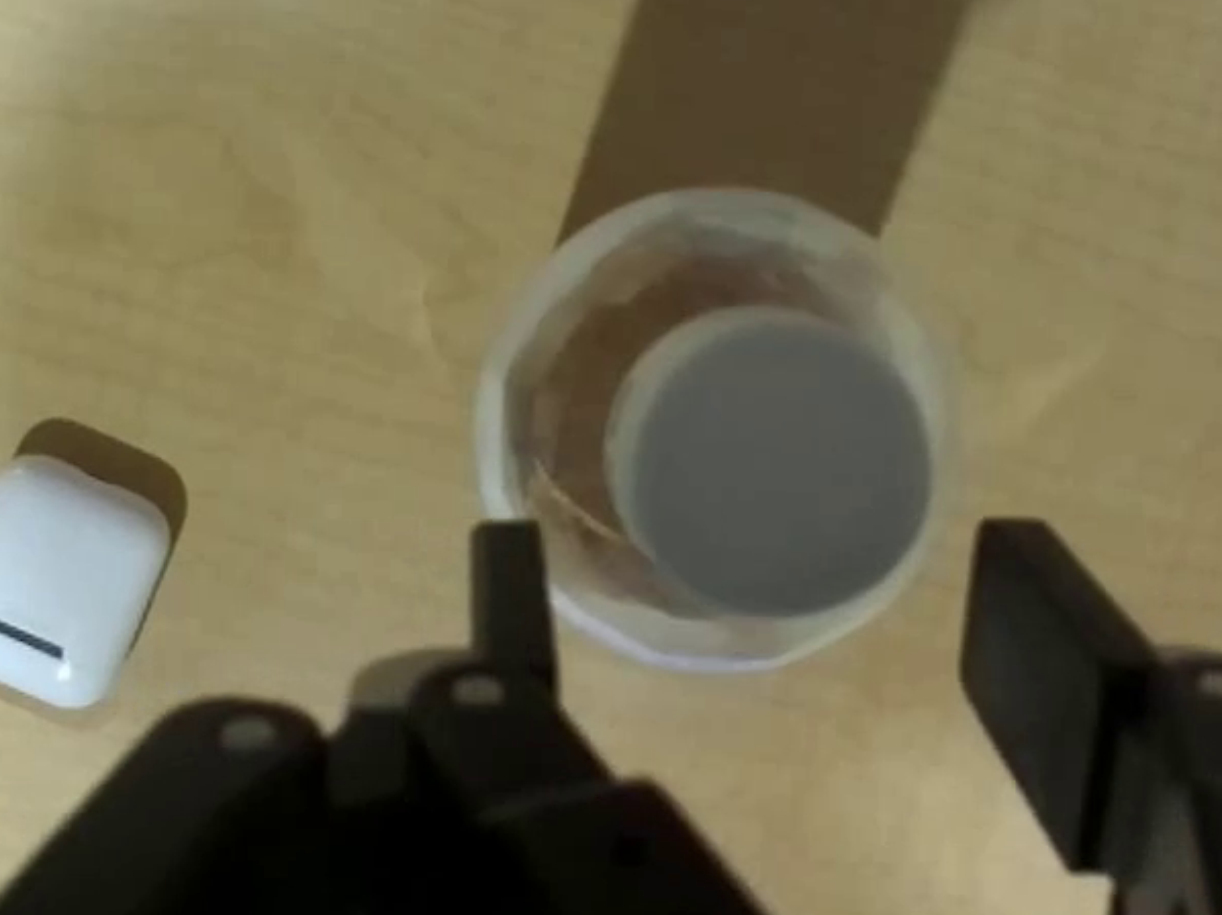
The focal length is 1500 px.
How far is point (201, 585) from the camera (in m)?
0.362
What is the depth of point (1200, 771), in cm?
11.4
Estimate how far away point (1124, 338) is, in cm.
34.5
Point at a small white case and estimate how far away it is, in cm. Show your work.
Location: (60, 564)
Endpoints: (11, 687), (96, 479)
Size in pixels = √((96 - 11)² + (687 - 479)²) = 225 px
Real size ≈ 5.2 cm
Distance from the camera = focal length × real size / size in pixels = 1500 × 5.2 / 225 = 34.7 cm
